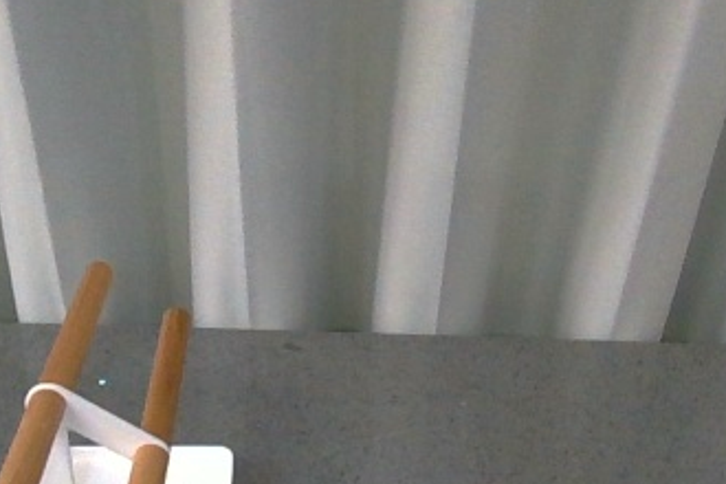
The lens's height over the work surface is 0.34 m.
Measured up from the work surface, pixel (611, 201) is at 0.11 m.
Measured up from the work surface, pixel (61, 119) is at 0.16 m.
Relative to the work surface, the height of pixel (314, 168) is 0.13 m.
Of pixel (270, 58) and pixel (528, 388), pixel (270, 58) is higher.
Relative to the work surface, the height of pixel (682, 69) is 0.22 m.
